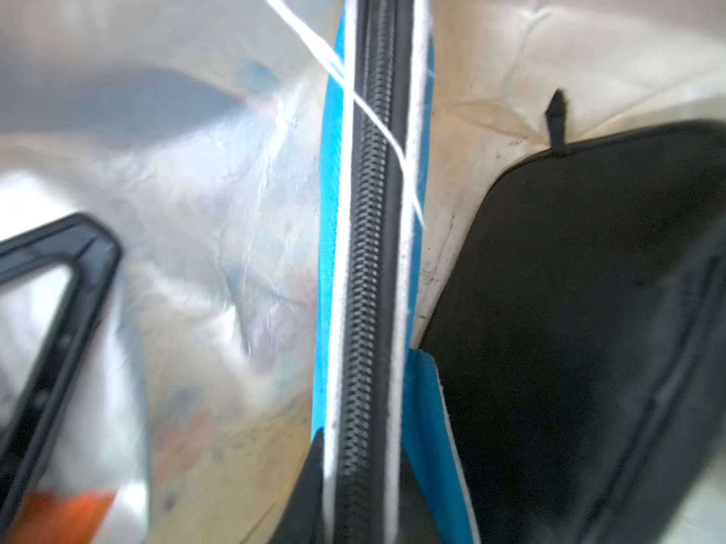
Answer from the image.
1. Range to the point at (355,189), in millimetres?
~64 millimetres.
2. Estimate the distance from the camera to the point at (404,64). In millimetres, please.
~66 millimetres.
3. Distance of the point at (359,107) from camera < 30 millimetres?
Nope.
4. Compare the depth of the point at (338,208) and the point at (679,145); which is closer to the camera?
The point at (338,208).
5. The point at (404,64) from the point at (338,208), distance, in millimetres?
~33 millimetres.
6. Along the viewing direction, how far away is the point at (378,211), in millimetres?
~64 millimetres.
7. Give me the depth of the point at (375,49). In millimetres, please.
~66 millimetres.
